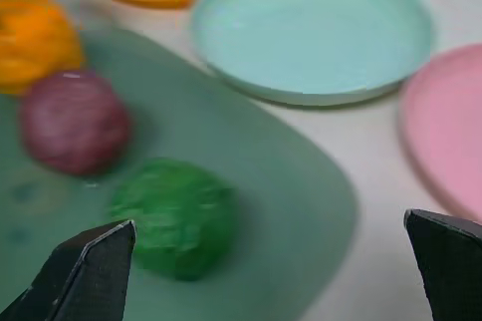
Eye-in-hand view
Sorting the maroon ball located at <74, 118> and the green ball located at <180, 205> by pixel row counted from the top, largest first, which ends up first in the list: the maroon ball located at <74, 118> or the green ball located at <180, 205>? Return JSON. Answer: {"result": "the green ball"}
So that the arms' paths don't cross, which object should the left-hand arm in the image handle, the green ball located at <180, 205> or the maroon ball located at <74, 118>? Return JSON. Answer: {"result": "the maroon ball"}
If the maroon ball located at <74, 118> tows the green ball located at <180, 205> behind it, which way is the pair heading in the image, left or right? Return JSON. Answer: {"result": "left"}
